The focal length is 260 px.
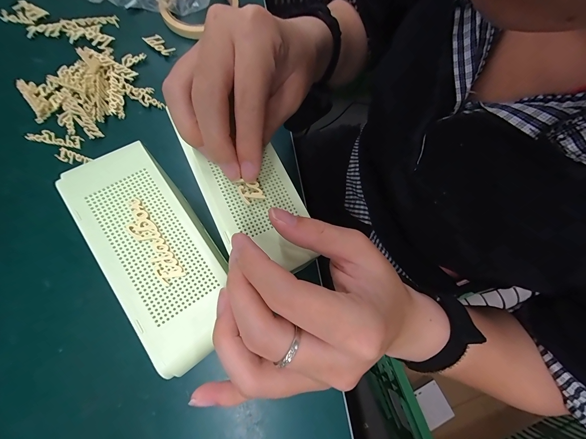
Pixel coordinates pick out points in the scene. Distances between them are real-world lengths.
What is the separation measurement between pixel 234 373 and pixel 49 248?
23.8 cm

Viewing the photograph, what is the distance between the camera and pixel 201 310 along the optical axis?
0.140 meters

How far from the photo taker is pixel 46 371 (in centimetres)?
21.3

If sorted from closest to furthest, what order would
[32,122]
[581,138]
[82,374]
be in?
[581,138]
[82,374]
[32,122]

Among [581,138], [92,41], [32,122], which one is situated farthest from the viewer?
[92,41]

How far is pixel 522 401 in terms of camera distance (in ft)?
0.706

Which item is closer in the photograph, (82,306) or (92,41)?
(82,306)

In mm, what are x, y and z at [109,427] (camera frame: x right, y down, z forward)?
(-146, 166, 206)

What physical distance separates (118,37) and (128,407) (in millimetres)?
392

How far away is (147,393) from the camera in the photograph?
0.214 meters

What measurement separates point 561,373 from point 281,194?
10.02 inches

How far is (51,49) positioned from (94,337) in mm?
334

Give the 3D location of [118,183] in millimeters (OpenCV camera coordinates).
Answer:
(-104, -21, 155)

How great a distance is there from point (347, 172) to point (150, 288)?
12.57 inches

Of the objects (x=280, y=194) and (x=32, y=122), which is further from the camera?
(x=32, y=122)

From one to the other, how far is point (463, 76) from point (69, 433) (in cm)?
38.2

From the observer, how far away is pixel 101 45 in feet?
0.991

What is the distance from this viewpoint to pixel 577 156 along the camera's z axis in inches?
4.36

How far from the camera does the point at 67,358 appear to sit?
217mm

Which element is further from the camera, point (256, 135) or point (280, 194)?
point (280, 194)

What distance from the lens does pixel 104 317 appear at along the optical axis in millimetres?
227

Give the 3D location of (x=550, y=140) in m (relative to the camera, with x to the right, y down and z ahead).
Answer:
(0.115, -0.035, 0.116)

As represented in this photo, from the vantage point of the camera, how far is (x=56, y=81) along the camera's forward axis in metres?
0.280
